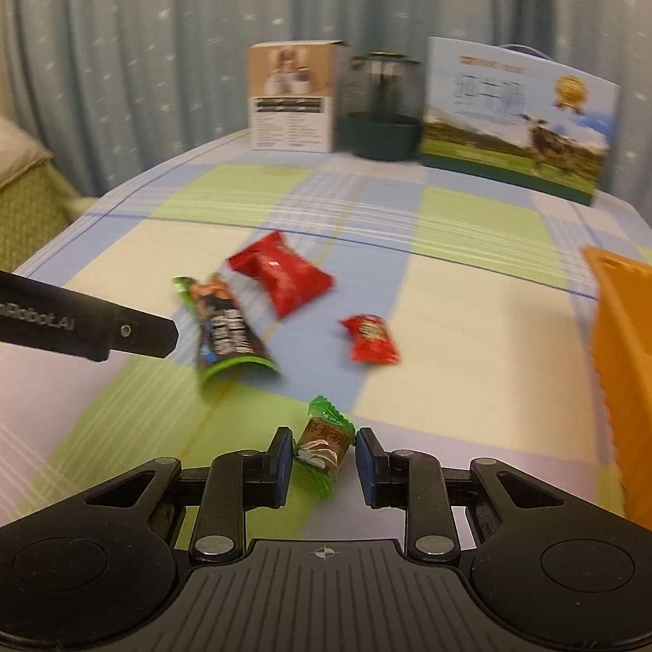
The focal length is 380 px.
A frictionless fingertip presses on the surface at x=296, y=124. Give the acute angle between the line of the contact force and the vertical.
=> 86 deg.
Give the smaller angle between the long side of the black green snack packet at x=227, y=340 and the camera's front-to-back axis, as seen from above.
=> 31 deg.
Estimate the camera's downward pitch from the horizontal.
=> 42 deg.
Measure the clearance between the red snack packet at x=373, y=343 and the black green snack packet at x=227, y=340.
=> 1.6 inches.
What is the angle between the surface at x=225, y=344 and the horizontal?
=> 2 deg.
